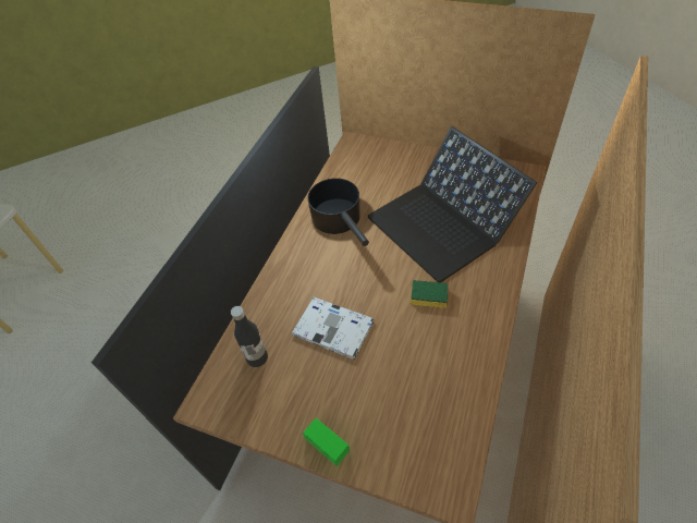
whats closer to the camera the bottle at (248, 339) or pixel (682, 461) bottle at (248, 339)
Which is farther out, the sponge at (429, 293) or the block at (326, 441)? sponge
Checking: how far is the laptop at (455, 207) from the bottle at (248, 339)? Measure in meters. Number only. 0.82
